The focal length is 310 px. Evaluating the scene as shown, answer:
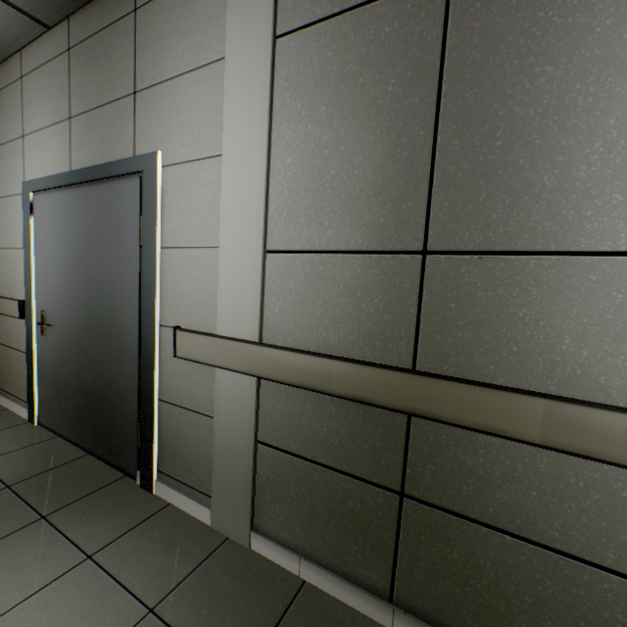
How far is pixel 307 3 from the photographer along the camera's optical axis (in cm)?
140

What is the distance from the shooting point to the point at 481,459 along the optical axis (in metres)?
1.16

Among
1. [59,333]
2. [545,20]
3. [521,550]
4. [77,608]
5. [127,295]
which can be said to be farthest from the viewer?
[59,333]

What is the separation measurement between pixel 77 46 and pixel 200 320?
2298 mm

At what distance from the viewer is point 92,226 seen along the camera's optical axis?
2.29m

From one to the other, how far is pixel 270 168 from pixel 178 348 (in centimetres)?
113

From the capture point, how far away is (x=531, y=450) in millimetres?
1087

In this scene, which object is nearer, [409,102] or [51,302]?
[409,102]

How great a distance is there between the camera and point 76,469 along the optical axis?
2.29m

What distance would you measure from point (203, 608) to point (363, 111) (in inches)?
89.0

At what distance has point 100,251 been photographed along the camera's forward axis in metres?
2.25

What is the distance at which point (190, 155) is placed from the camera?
5.89ft

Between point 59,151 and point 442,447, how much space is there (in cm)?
336

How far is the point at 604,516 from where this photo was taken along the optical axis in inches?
39.4

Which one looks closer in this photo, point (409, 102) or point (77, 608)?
point (409, 102)

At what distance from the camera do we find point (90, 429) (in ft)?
8.04

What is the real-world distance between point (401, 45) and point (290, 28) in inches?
22.5

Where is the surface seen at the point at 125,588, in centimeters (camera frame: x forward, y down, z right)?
(146, 128, -87)

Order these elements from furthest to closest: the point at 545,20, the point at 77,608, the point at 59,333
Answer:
the point at 59,333 → the point at 77,608 → the point at 545,20

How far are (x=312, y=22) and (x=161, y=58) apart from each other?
3.42 ft

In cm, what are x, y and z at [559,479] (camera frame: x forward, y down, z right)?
(105, 56, 83)

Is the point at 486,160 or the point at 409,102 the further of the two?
the point at 409,102

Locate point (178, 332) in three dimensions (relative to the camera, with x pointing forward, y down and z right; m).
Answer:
(1.85, 0.11, -0.79)
